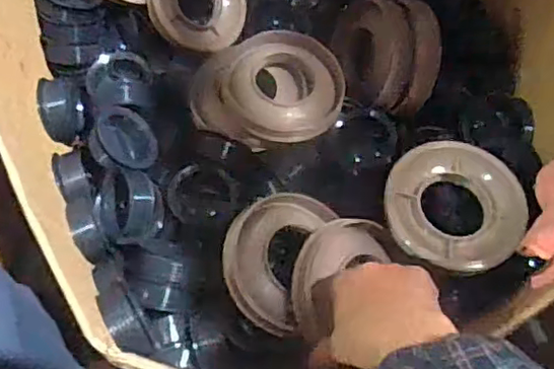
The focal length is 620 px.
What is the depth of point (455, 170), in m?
0.55
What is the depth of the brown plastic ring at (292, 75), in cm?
65.8
